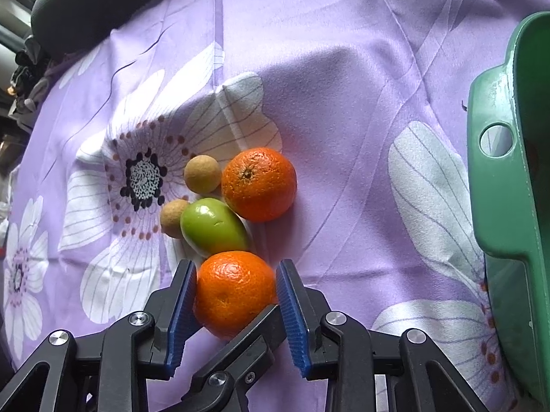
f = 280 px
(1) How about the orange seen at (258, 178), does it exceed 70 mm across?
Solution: No
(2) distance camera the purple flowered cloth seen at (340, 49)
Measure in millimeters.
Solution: Around 148 mm
